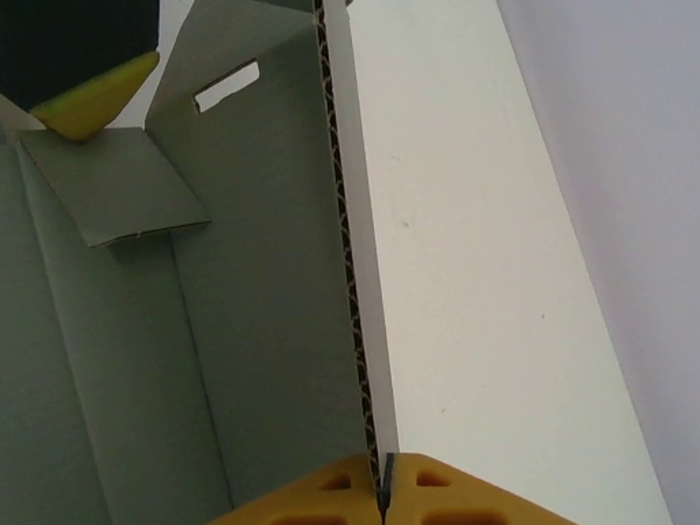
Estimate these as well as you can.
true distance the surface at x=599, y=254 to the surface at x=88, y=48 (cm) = 50
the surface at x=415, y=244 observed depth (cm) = 30
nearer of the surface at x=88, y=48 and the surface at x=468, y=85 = surface at x=88, y=48
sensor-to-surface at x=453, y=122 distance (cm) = 35
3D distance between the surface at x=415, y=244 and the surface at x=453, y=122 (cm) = 10
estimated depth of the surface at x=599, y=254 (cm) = 51
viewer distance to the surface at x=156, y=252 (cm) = 18
